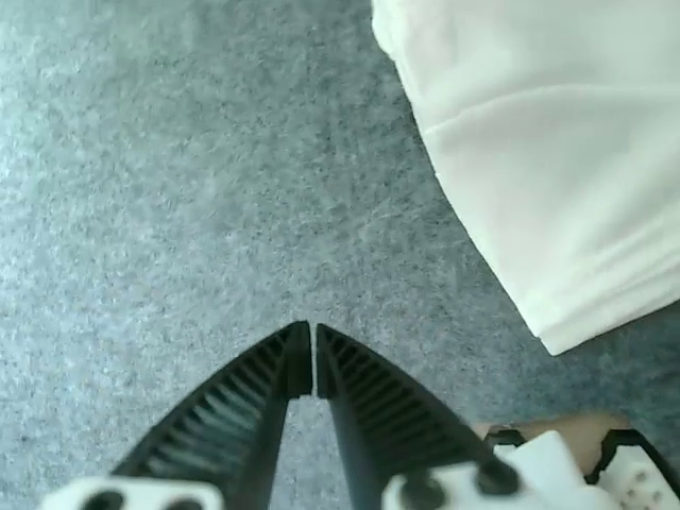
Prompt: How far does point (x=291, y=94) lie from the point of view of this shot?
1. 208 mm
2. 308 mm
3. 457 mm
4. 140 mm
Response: 1.

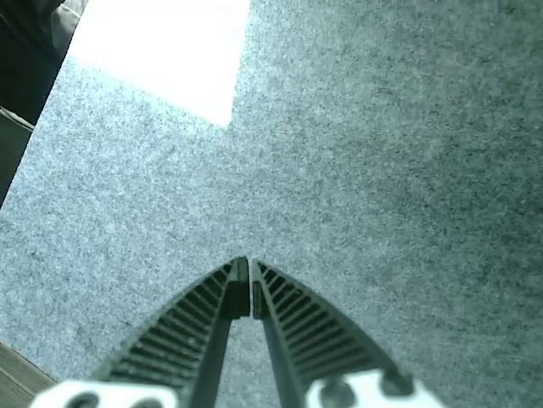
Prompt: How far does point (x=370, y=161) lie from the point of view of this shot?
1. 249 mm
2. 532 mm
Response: 1.

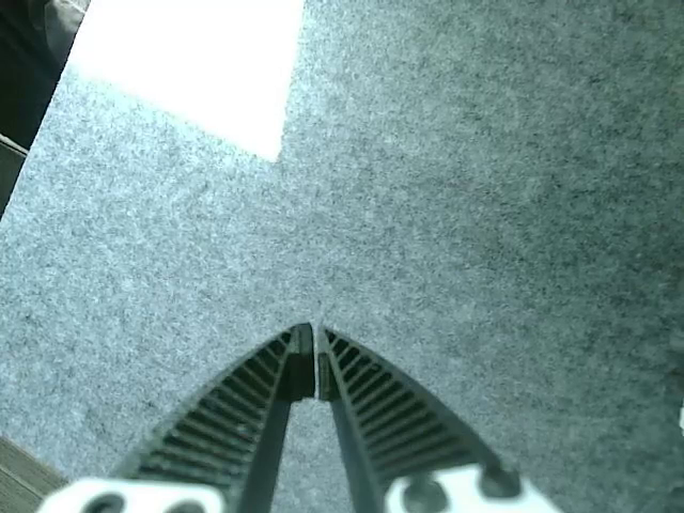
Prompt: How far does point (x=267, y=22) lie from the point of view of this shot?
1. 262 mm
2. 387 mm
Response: 1.

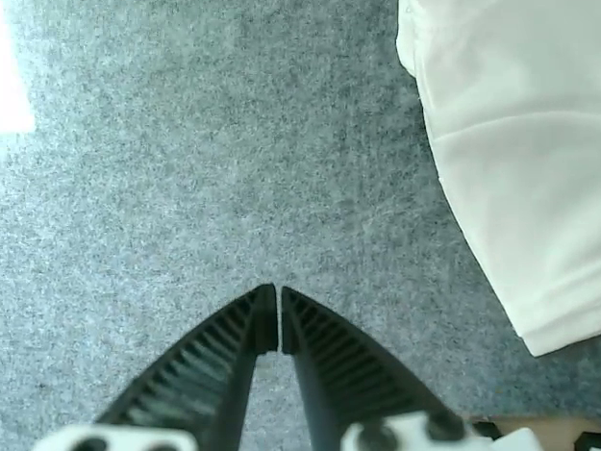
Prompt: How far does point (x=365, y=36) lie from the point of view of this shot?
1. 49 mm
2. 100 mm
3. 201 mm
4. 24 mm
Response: 3.

